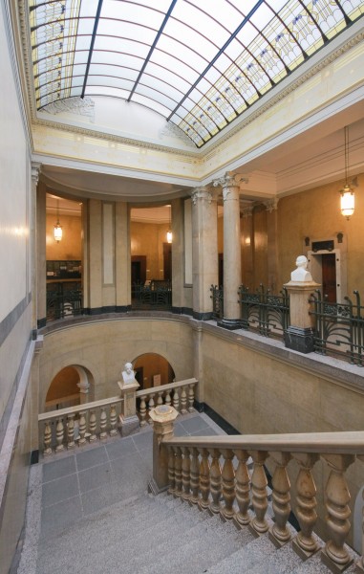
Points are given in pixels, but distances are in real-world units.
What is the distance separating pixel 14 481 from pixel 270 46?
718cm

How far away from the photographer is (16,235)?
338 centimetres

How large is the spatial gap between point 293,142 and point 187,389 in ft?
21.8

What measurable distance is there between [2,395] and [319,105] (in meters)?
5.94

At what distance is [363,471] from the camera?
11.7 ft

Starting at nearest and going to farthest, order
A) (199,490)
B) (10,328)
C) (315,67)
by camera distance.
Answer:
(10,328), (199,490), (315,67)

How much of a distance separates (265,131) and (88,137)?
4.22 m

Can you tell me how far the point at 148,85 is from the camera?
6598 mm

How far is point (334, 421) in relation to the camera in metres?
4.07

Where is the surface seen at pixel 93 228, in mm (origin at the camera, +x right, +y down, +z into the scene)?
(-3073, -2032, 9383)

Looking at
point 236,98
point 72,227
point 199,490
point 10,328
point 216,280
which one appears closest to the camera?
point 10,328

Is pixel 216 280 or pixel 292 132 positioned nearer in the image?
pixel 292 132

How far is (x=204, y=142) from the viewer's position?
300 inches

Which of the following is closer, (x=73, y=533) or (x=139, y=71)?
(x=73, y=533)

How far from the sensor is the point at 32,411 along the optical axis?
558 cm

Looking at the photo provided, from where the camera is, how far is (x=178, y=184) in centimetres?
778

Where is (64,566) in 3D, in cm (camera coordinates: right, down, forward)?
(-123, 292, 283)

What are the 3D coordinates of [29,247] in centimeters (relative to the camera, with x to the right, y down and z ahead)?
(-297, -77, 527)

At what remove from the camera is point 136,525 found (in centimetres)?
327

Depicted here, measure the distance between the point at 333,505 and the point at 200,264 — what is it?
674 cm

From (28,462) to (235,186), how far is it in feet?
23.6

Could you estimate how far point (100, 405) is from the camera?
20.4 feet

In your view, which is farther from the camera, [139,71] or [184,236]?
[184,236]
